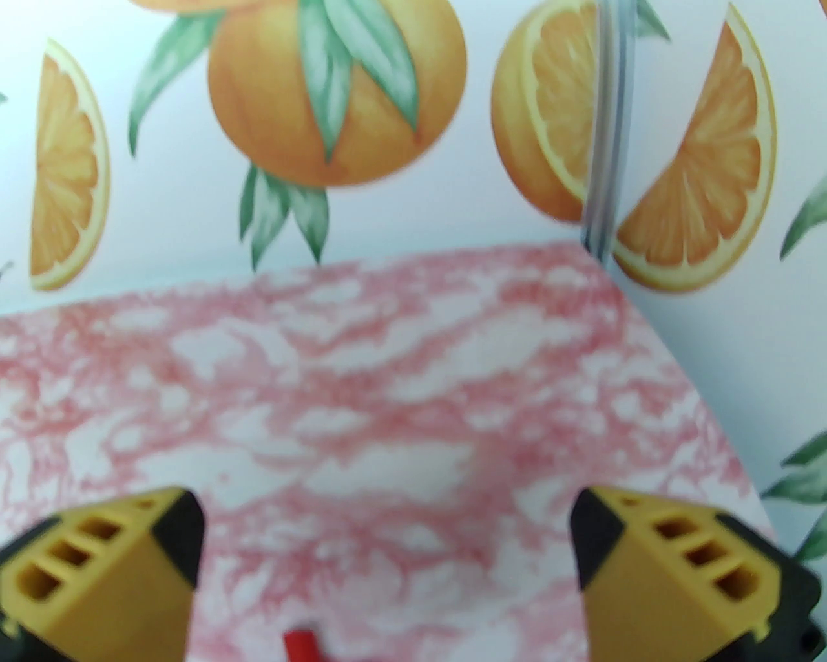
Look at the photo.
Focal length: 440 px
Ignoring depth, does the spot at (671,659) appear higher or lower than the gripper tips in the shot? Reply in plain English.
In the shot, the spot at (671,659) appears lower than the gripper tips.

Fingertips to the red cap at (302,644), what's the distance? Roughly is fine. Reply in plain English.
The distance separating the red cap at (302,644) from the fingertips is 151 millimetres.

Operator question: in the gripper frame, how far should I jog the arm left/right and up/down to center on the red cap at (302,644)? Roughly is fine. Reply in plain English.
The sideways and vertical offset from the gripper's axis to the red cap at (302,644) is 47 millimetres left and 143 millimetres down.

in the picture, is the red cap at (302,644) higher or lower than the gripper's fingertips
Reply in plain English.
The red cap at (302,644) is lower in the picture.

